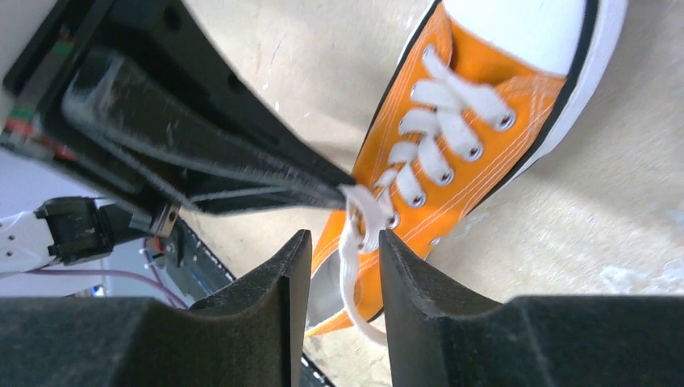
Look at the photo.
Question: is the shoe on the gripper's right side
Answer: Yes

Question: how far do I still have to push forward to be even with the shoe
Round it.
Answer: 4 centimeters

